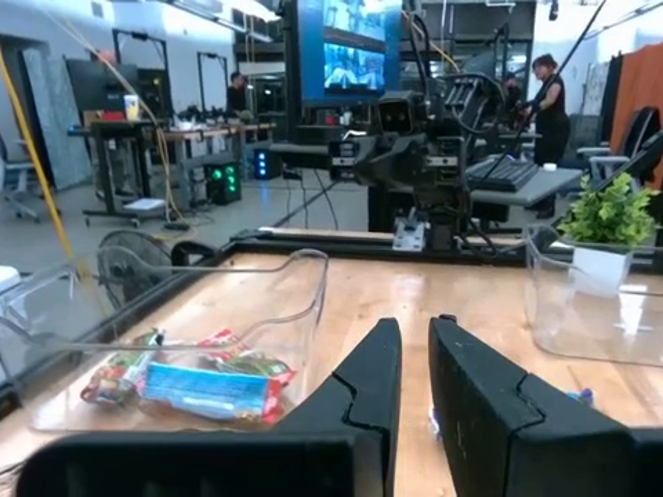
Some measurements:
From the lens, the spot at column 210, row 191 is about 481.7 centimeters away.
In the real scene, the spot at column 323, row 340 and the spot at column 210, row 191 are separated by 453.4 centimeters, point to point.
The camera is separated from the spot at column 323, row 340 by 51.4 centimeters.
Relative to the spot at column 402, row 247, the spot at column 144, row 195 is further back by 382.0 centimeters.
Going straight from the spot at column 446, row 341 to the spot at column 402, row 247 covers 71.1 centimeters.
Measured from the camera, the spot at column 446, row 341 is 8.7 centimeters away.
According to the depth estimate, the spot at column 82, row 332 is 46.8 centimeters from the camera.
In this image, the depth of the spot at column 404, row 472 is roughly 31.6 centimeters.
